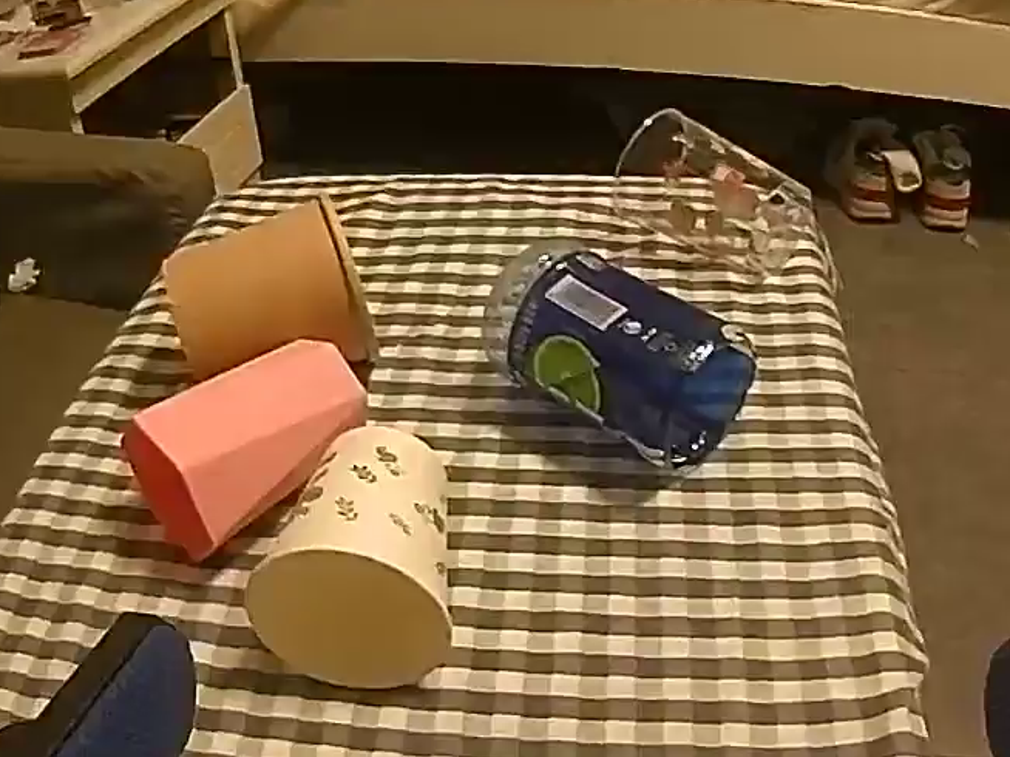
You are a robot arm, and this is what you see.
(1) What depth would a depth sensor at the camera report for the brown paper cup at pixel column 281, row 280?
Solution: About 41.6cm from the camera.
(2) How wide must the gripper open to fit around the white paper cup at pixel column 349, row 594?
Solution: About 6.2cm, judging by the image.
(3) What's the range from the camera to the white paper cup at pixel column 349, row 594?
Solution: Maybe 30.2cm.
